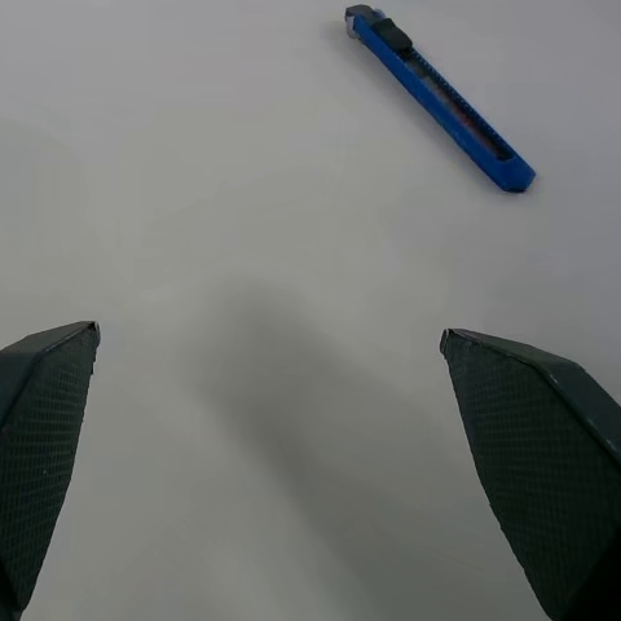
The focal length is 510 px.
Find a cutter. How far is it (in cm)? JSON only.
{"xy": [440, 96], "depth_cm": 18.2}
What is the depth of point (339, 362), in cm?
13.5
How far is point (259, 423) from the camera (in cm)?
13.0
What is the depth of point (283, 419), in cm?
13.0
